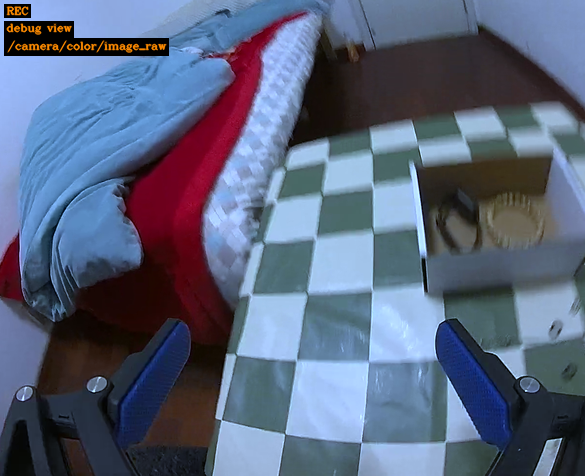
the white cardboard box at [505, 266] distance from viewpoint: 22.2 centimetres
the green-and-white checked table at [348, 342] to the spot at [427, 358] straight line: 8.2 centimetres
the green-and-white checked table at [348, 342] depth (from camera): 28.8 centimetres
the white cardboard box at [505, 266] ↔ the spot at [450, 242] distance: 7.6 centimetres
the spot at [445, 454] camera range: 18.1 centimetres
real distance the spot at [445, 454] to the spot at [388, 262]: 21.3 centimetres
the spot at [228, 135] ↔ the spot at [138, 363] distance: 60.1 centimetres
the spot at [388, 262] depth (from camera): 32.4 centimetres
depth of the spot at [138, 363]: 7.8 centimetres
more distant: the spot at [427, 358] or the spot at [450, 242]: the spot at [450, 242]
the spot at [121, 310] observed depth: 68.3 centimetres
